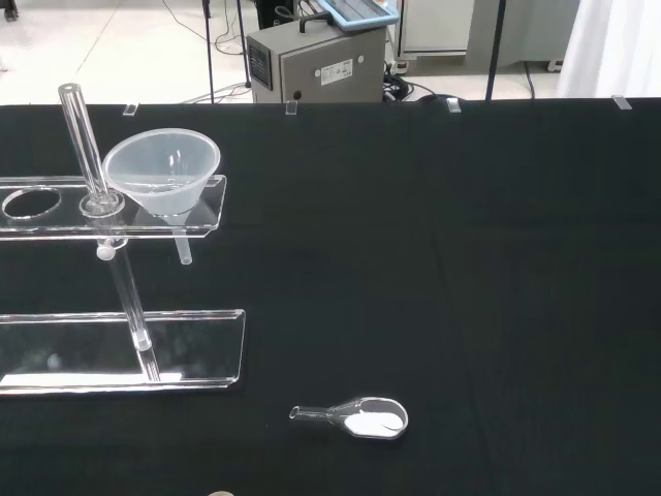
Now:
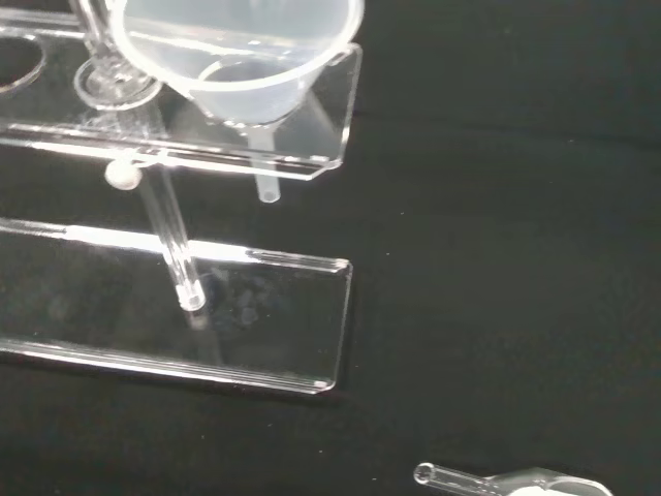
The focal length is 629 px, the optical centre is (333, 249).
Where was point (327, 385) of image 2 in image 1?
[234, 379]
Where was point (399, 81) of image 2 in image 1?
[271, 203]
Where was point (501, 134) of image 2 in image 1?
[338, 228]
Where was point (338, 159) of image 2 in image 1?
[216, 224]
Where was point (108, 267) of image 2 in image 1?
[85, 334]
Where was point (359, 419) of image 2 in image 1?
[256, 396]
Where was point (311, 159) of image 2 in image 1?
[203, 226]
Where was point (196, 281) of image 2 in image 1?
[145, 329]
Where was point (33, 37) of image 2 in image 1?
[54, 189]
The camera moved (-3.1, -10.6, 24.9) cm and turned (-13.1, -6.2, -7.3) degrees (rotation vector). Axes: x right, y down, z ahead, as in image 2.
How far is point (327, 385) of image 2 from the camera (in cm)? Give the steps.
Match in image 1: (234, 379)
Lens distortion: small
Corrected for the turn = (234, 379) rotated by (13.1, 6.2, 7.3) degrees = (298, 224)
Shift in y = 224 - 385 = -161 px
Pixels from centre = 224 - 249 = -25 px
Depth = (focal length * move down - pixels from centre * move ahead) / shift = (629 * (-10.6) - (-25) * 24.9) / (-161) = (-6667.4 - (-622.5)) / (-161) = -6044.9 / (-161) = 37.5 cm
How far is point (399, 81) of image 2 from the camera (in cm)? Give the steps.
Match in image 1: (271, 203)
Lens distortion: small
Corrected for the turn = (271, 203) rotated by (13.1, 6.2, 7.3) degrees = (354, 51)
Shift in x = 354 - 399 = -45 px
Pixels from centre = 354 - 333 = 21 px
Depth = (focal length * move right - pixels from centre * move ahead) / shift = (629 * (-3.1) - 21 * 24.9) / (-45) = (-1949.9 - 522.9) / (-45) = -2472.8 / (-45) = 55.0 cm
